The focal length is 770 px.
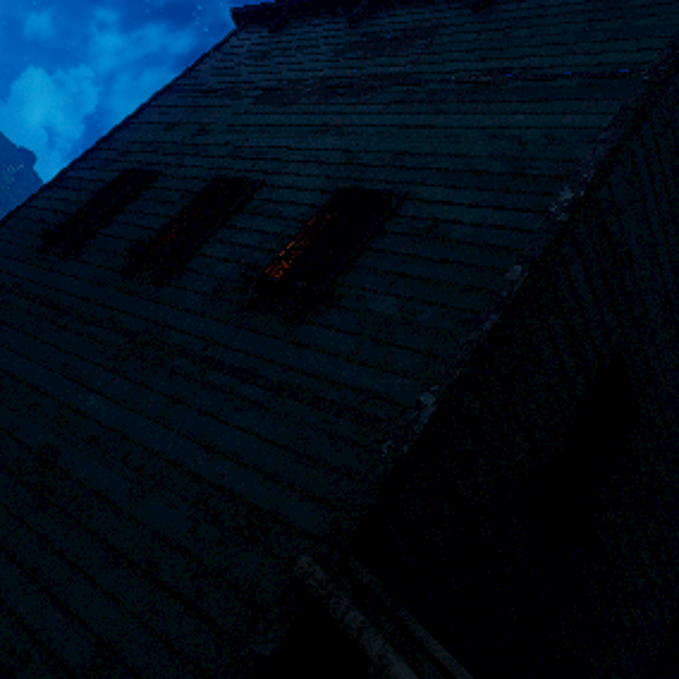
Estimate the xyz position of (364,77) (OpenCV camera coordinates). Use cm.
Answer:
(31, -316, 890)

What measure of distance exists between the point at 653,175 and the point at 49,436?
5.57 metres

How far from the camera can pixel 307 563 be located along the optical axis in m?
4.29

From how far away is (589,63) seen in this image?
686cm

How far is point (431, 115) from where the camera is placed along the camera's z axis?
24.7 feet

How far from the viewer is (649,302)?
6833 millimetres

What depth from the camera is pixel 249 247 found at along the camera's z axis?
7.26m

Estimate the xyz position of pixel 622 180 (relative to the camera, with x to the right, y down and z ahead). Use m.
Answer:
(2.34, -1.32, 6.05)

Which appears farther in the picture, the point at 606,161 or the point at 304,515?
the point at 606,161

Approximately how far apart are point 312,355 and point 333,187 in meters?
2.25

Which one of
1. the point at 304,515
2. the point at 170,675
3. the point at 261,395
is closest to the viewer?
the point at 170,675

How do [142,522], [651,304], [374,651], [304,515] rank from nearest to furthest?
[374,651], [304,515], [142,522], [651,304]

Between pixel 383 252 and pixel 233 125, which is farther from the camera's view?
pixel 233 125

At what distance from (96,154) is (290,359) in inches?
263

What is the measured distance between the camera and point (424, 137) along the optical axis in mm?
7283

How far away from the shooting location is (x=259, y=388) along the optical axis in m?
5.75

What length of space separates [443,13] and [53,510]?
718 centimetres

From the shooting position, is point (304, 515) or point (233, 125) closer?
point (304, 515)

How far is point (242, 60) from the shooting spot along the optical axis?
36.9 ft

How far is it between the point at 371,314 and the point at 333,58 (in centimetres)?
529

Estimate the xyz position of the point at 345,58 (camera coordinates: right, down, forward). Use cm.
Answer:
(9, -364, 954)

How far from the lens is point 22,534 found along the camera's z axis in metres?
5.82

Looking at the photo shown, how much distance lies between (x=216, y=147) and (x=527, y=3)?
13.4 ft
